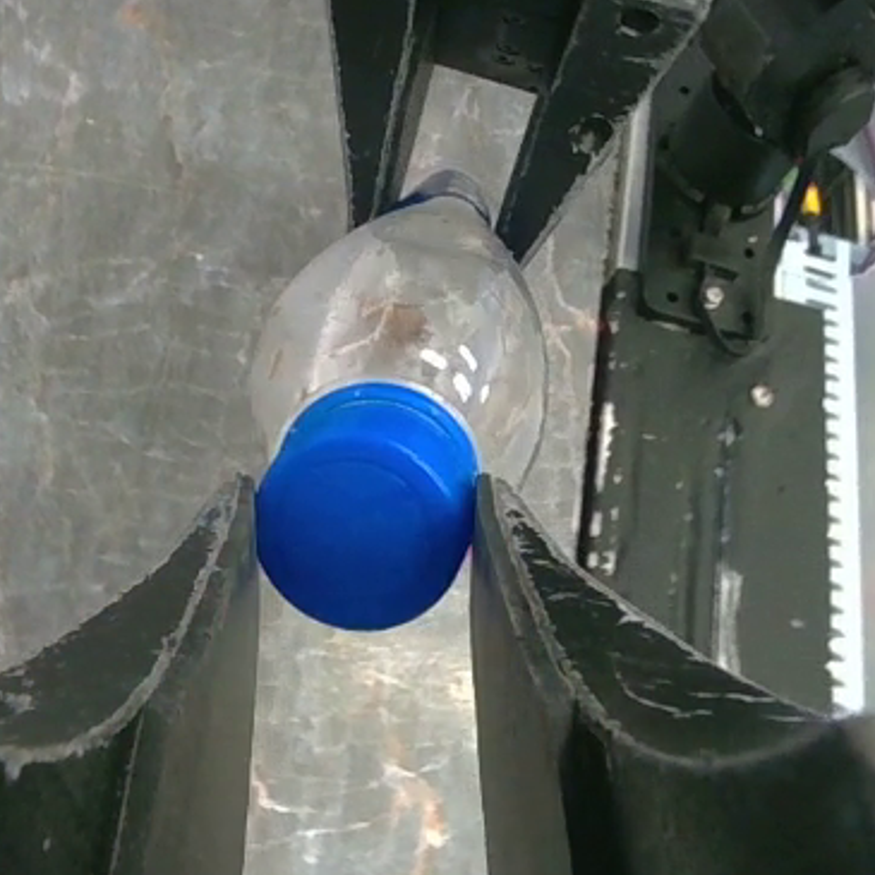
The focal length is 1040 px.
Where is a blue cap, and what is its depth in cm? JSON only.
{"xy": [370, 487], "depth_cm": 13.8}
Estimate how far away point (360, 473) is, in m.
0.137
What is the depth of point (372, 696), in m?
0.408
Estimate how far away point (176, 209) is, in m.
0.490
